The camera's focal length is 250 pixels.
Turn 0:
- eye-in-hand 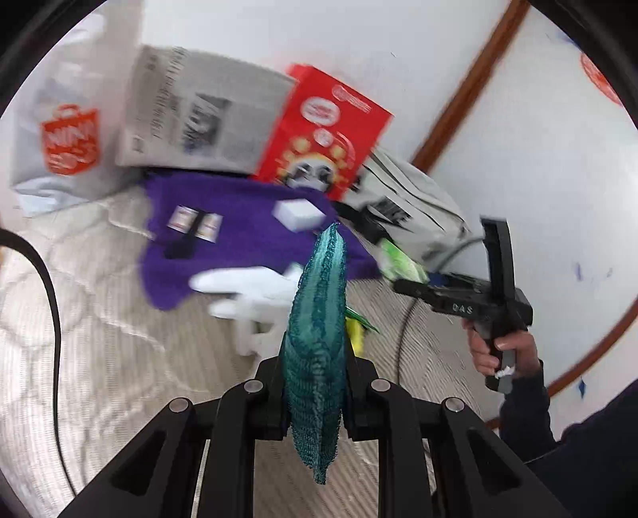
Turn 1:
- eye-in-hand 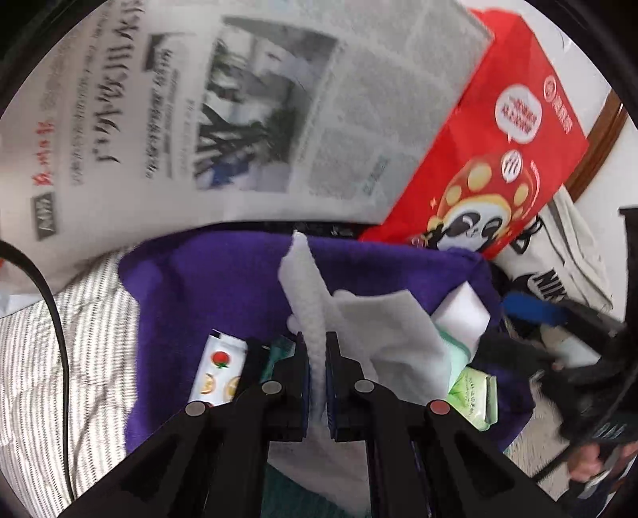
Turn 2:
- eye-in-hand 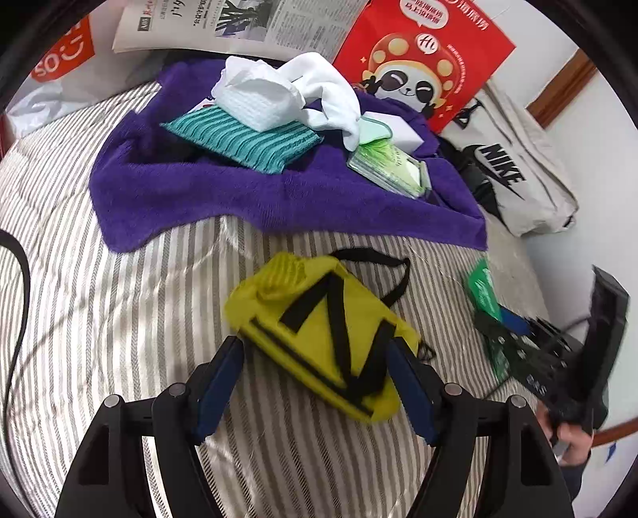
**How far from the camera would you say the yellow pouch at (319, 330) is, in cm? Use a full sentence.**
The camera sees the yellow pouch at (319, 330) at a depth of 12.0 cm.

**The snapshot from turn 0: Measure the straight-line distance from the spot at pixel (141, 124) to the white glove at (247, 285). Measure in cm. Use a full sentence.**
The straight-line distance between the spot at pixel (141, 124) and the white glove at (247, 285) is 27.8 cm.

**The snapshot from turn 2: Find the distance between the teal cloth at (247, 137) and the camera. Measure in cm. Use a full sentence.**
In camera coordinates, the teal cloth at (247, 137) has a depth of 12.8 cm.

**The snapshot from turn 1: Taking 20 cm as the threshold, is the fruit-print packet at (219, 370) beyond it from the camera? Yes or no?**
no

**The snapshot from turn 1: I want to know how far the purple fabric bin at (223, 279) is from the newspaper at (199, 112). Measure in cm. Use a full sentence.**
The distance from the purple fabric bin at (223, 279) to the newspaper at (199, 112) is 10.5 cm.

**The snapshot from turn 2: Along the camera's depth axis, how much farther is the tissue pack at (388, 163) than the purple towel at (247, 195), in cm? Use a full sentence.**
The depth offset of the tissue pack at (388, 163) relative to the purple towel at (247, 195) is 7.9 cm.

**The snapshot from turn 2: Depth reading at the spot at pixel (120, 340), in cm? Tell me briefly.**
The depth of the spot at pixel (120, 340) is 9.4 cm.

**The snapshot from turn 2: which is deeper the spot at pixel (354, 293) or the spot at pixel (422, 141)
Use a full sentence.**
Comparing how far the spot at pixel (354, 293) and the spot at pixel (422, 141) are from the camera, the farther is the spot at pixel (422, 141).

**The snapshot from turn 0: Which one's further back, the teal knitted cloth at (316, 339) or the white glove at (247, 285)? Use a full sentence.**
Depth comparison of the teal knitted cloth at (316, 339) and the white glove at (247, 285): the farther is the white glove.

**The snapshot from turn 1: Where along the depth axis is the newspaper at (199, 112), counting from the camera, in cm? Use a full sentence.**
Looking through the camera, the newspaper at (199, 112) is about 9.4 cm away.

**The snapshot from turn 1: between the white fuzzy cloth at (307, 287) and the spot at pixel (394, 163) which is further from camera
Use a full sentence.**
Of the two, the white fuzzy cloth at (307, 287) and the spot at pixel (394, 163), the farther is the spot at pixel (394, 163).

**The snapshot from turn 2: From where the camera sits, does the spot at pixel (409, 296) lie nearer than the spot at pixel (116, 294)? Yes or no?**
no

